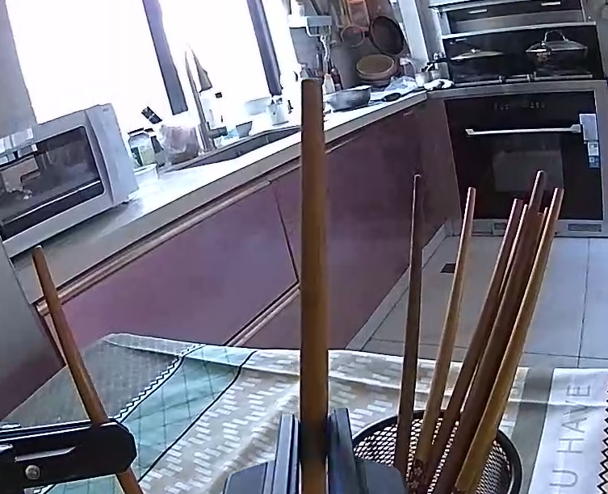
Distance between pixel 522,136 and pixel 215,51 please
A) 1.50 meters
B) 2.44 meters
A
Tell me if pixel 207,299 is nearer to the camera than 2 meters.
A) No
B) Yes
B
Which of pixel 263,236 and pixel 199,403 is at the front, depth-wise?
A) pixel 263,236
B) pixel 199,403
B
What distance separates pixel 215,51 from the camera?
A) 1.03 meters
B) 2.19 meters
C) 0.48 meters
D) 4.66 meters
B
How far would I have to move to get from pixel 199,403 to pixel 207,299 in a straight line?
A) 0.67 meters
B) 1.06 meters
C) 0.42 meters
A
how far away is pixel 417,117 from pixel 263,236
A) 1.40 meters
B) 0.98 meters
A
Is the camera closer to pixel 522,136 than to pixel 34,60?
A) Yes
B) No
B
